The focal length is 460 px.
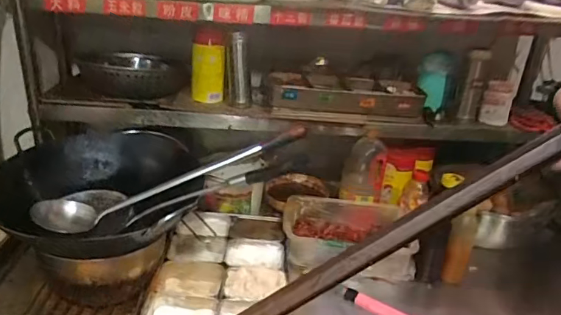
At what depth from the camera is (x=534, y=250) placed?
1542 mm

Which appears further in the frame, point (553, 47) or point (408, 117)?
point (553, 47)

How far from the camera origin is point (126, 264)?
2.846 feet

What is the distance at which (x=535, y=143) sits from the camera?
36.1 cm

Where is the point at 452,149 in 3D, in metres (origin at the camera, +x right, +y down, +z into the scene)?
(0.508, -0.023, 1.423)

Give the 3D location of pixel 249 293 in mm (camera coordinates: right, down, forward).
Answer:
(-66, 282, 950)

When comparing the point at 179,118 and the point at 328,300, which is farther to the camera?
the point at 179,118

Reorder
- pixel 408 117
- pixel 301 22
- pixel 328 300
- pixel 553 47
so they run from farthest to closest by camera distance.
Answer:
pixel 553 47 > pixel 408 117 > pixel 301 22 > pixel 328 300

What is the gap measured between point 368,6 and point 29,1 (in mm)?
865

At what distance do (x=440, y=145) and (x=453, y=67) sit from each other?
0.231 metres

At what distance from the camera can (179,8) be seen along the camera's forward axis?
1.147 m

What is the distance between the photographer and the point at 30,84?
4.170 ft

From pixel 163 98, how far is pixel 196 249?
433 millimetres

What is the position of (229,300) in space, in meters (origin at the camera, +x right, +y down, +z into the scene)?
(-0.105, 0.291, 0.928)

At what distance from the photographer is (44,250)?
77.2 cm

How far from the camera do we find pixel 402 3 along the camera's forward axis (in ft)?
4.190

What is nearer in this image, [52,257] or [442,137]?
[52,257]

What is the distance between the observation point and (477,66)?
1344 mm

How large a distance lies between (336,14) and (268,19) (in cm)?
17.9

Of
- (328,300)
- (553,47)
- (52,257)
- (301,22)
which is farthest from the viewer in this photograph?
(553,47)

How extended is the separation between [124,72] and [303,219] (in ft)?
1.993

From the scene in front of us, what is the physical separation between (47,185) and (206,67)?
0.536m

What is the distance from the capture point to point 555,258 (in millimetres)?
1536
